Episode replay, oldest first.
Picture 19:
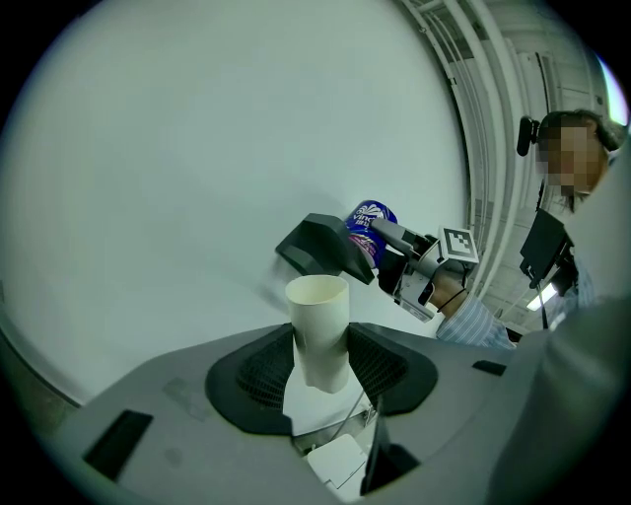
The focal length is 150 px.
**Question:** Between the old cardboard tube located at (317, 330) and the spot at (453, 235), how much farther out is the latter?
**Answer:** approx. 5 in

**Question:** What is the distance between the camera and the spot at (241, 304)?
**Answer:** approx. 10 in

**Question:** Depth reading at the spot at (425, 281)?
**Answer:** approx. 7 in

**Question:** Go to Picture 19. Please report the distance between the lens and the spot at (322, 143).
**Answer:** approx. 10 in

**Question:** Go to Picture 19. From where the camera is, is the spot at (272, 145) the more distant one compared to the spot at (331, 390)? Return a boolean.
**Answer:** true

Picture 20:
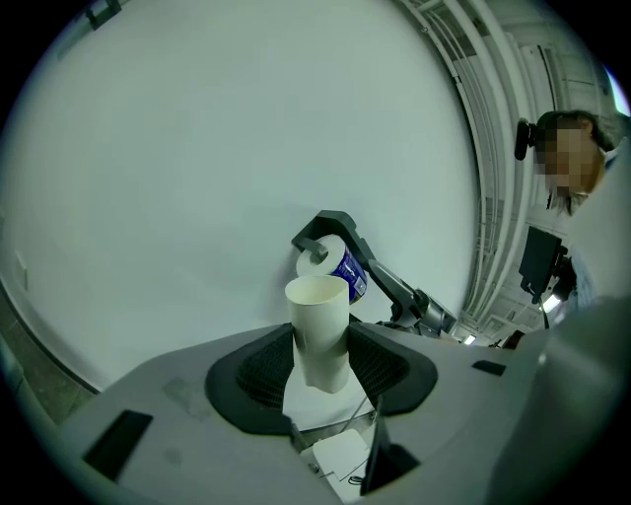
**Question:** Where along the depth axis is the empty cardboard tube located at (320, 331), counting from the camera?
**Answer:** approx. 4 in

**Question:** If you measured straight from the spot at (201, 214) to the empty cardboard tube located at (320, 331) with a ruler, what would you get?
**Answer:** approx. 10 in

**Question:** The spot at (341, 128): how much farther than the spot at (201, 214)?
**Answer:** approx. 3 in

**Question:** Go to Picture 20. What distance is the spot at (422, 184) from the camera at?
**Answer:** approx. 19 in

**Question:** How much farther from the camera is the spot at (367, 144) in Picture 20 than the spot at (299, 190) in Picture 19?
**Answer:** 3 in

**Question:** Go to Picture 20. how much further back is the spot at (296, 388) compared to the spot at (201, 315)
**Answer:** approx. 8 in

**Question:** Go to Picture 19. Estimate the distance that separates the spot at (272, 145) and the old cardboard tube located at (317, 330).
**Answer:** approx. 11 in

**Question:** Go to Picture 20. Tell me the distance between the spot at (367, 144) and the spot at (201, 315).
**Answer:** approx. 22 in

